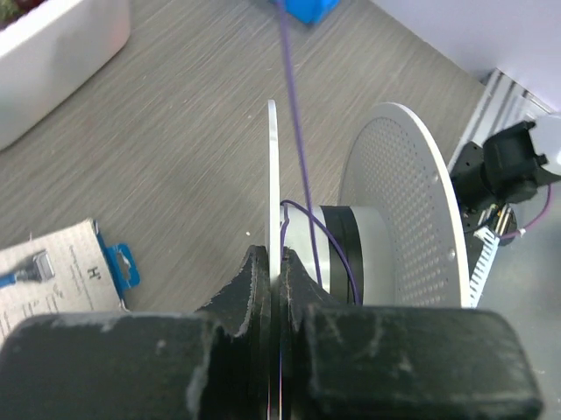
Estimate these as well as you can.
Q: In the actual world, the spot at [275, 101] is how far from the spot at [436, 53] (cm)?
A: ~35.6 cm
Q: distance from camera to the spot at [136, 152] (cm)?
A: Somewhere near 43.2 cm.
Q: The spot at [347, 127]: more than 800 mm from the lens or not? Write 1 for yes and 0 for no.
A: 0
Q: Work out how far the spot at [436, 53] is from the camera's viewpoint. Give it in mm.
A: The camera is 644 mm from the spot at [436, 53].
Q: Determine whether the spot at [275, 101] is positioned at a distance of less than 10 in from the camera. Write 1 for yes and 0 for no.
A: 0
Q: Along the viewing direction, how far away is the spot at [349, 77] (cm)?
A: That's 56.7 cm.
